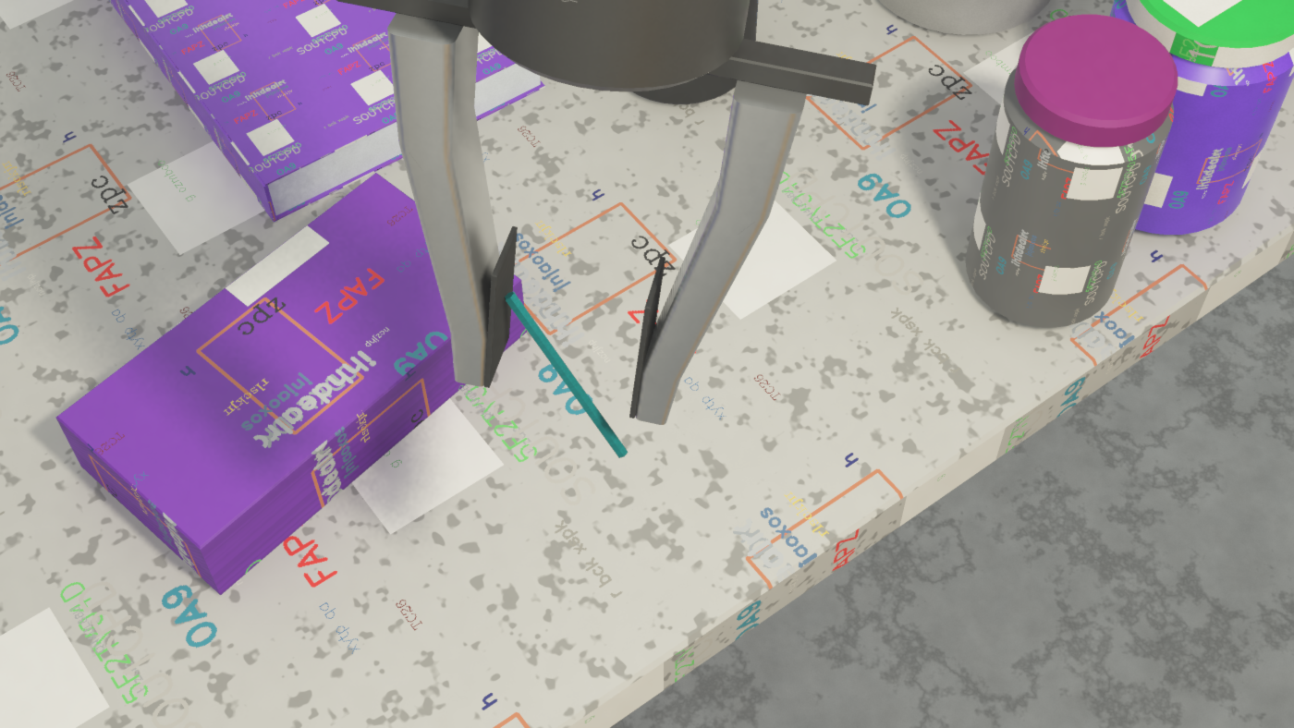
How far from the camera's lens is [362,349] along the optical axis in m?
0.71

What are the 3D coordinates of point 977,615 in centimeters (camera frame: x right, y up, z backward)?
(30.8, -23.5, -161.6)

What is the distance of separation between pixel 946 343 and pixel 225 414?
0.31 m

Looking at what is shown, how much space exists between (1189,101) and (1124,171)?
0.07 m

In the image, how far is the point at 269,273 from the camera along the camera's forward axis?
731mm

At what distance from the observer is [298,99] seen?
0.81 metres

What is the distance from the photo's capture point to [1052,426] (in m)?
1.74

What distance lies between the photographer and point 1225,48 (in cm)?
69.3

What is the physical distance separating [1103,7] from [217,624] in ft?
1.73

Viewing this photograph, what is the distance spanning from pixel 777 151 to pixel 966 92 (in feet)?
1.49

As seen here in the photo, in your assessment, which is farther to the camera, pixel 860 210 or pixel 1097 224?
pixel 860 210

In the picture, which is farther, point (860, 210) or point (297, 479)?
point (860, 210)

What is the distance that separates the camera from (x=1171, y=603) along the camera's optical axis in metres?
1.62

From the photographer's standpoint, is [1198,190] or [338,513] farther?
[1198,190]

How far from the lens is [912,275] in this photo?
77.8 centimetres

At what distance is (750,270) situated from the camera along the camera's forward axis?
0.78m

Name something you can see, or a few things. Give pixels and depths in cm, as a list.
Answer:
- jar [1069,168]: 67.2 cm
- box [277,387]: 69.8 cm

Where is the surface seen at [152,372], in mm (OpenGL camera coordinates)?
(-201, -4, -702)
